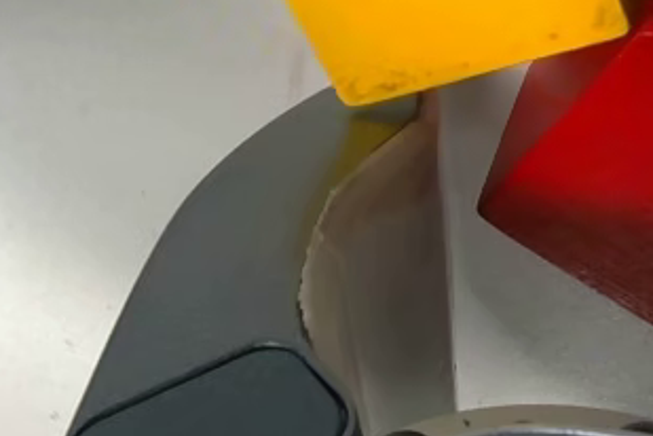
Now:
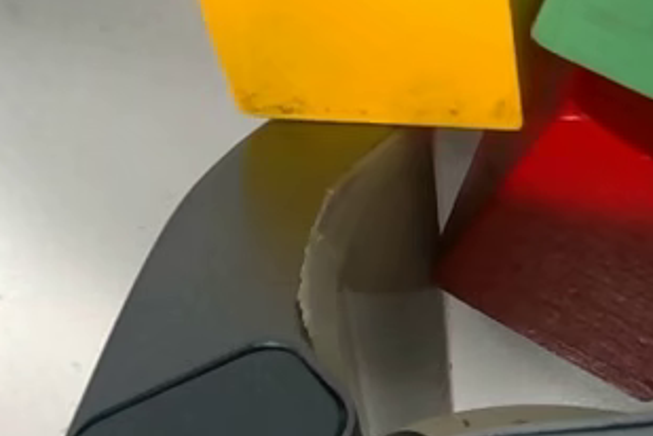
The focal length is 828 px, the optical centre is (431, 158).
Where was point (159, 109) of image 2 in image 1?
[164, 62]
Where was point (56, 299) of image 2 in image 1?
[49, 273]
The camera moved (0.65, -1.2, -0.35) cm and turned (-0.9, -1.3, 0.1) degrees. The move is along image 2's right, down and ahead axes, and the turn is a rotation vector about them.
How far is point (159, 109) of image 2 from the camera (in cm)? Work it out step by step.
Match in image 1: (164, 62)
Lens distortion: small
Without the rotation = (164, 62) rotated by (0.9, 1.3, -0.1) degrees = (184, 50)
Parallax in y = 50 - 109 = -59 px
Pixels from centre = 50 - 158 = -108 px
Depth = (focal length × move down - pixels from centre × move ahead) / parallax = (828 × (-1.2) - (-108) × (-0.35)) / (-59) = (-993.6 - 37.8) / (-59) = -1031.4 / (-59) = 17.5 cm
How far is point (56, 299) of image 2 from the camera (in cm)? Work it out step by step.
Match in image 1: (49, 273)
Lens distortion: small
Without the rotation = (49, 273) rotated by (0.9, 1.3, -0.1) degrees = (72, 259)
Parallax in y = 259 - 299 = -40 px
Pixels from centre = 259 - 158 = 101 px
Depth = (focal length × move down - pixels from centre × move ahead) / parallax = (828 × (-1.2) - 101 × (-0.35)) / (-40) = (-993.6 - (-35.35)) / (-40) = -958.25 / (-40) = 24.0 cm
